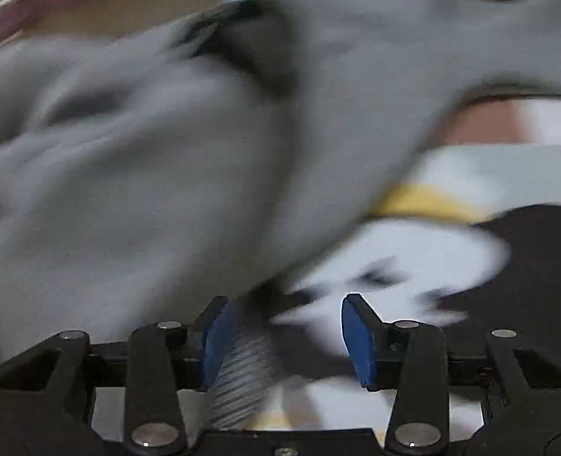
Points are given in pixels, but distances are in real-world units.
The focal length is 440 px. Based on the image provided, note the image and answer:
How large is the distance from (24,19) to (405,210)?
2.085 feet

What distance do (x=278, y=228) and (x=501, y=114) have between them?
7.13 inches

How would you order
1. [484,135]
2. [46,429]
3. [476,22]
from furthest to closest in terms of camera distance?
[476,22] > [484,135] > [46,429]

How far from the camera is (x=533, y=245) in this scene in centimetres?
20.9

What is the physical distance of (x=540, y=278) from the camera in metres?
0.20

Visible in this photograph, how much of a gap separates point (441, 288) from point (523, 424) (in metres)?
0.16

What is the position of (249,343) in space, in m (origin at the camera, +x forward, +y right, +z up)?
(0.213, -0.015, -0.056)

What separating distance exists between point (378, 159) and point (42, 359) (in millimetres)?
227

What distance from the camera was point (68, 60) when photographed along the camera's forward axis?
34.4cm

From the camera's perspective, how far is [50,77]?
0.35 m

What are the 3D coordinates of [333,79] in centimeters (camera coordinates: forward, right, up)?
(31.2, 3.9, 10.8)

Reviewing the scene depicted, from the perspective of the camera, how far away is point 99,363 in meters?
0.09

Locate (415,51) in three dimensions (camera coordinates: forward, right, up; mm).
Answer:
(315, 104, 136)

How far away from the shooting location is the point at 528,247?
0.21m

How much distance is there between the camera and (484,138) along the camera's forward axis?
0.27 meters

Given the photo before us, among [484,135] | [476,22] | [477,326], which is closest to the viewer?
[477,326]

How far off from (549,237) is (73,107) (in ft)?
1.18

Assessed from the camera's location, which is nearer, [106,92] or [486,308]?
[486,308]

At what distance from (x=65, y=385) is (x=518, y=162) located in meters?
0.27

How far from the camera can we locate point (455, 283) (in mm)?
207

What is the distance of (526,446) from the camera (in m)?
0.05

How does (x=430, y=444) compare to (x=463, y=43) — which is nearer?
(x=430, y=444)

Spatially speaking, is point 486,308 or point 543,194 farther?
point 543,194
